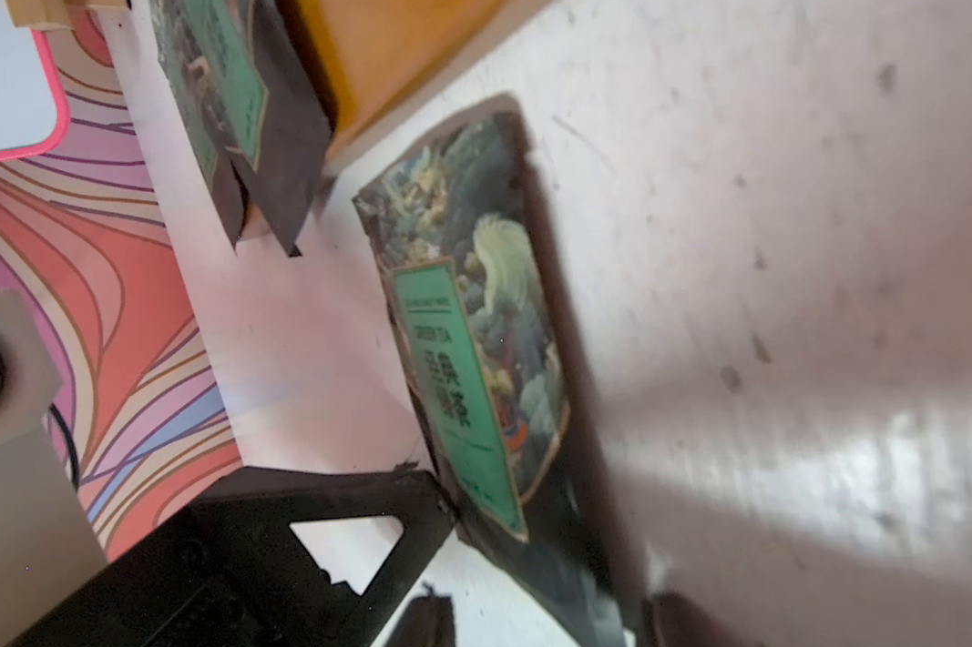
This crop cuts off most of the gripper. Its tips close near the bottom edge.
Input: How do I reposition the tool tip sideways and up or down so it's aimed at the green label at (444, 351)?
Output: 2.4 cm left; 2.0 cm up
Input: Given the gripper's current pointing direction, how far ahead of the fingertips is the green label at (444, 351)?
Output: 4.4 cm
